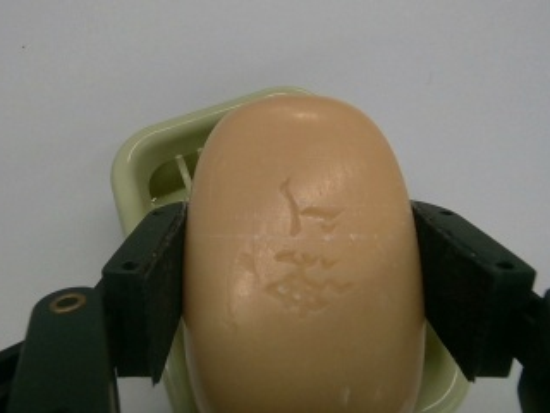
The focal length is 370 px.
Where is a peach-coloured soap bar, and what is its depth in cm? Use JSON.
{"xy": [305, 317], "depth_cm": 7.1}
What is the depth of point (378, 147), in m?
0.090
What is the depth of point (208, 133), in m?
0.143
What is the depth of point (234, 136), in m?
0.089
